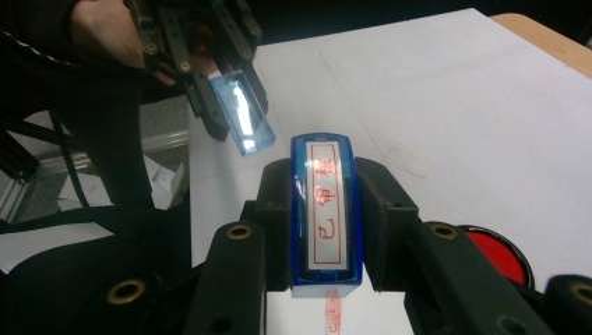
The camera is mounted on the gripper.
1. Point (434, 18) vs point (446, 53): is the first one nearer the camera? (Y/N)
N
2. Depth reading at point (541, 39)?
45.9 cm
3. What's the z-distance of point (337, 214) from the camera?
8.8 cm
4. Could you estimate how far point (175, 133) is from the camera?
134.7 cm
5. depth of point (420, 304)
6.9 cm
6. what is distance of point (145, 190) to the camera
49.0 cm
7. distance from point (434, 18) to point (541, 39)?
15.8 cm
